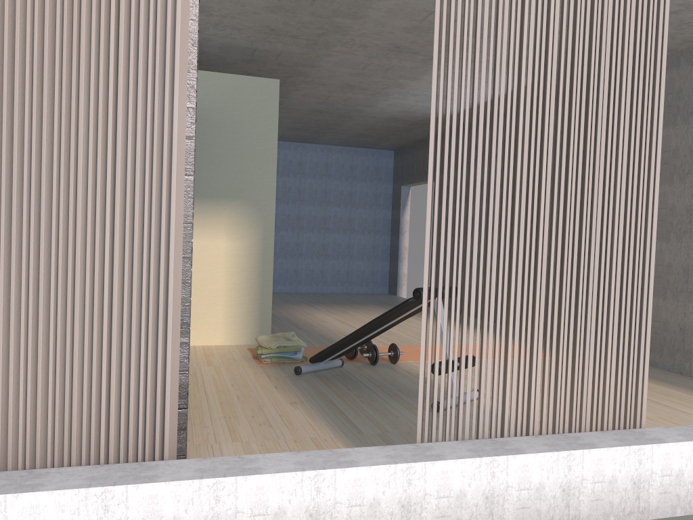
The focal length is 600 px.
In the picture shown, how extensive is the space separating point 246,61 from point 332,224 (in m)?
5.53

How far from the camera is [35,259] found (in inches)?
76.3

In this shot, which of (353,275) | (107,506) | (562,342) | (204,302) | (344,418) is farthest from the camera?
(353,275)

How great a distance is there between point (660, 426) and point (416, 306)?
162cm

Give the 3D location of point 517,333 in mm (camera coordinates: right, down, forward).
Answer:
(700, 301, 2459)

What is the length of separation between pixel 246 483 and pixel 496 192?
1434mm

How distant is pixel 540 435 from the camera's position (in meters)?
2.48

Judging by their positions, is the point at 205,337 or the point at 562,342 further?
the point at 205,337

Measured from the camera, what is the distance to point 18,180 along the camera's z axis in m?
1.91

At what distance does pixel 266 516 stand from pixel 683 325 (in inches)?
172

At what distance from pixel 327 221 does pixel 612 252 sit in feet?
29.1

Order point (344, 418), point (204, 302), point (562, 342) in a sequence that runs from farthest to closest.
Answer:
1. point (204, 302)
2. point (344, 418)
3. point (562, 342)

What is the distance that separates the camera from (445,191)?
233cm

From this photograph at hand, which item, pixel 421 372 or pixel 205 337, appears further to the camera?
pixel 205 337

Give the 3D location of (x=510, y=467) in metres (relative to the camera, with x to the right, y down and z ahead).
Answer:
(0.61, 0.77, 2.24)

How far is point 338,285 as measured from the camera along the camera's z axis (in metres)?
11.4

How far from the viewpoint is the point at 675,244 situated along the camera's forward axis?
5.16m

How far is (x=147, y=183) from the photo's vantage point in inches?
79.4

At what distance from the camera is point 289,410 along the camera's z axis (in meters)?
3.60

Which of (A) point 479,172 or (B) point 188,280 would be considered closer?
(A) point 479,172

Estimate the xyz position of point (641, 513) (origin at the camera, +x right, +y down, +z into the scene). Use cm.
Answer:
(119, 102, 243)

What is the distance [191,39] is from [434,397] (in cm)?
178

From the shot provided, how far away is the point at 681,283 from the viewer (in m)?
5.08
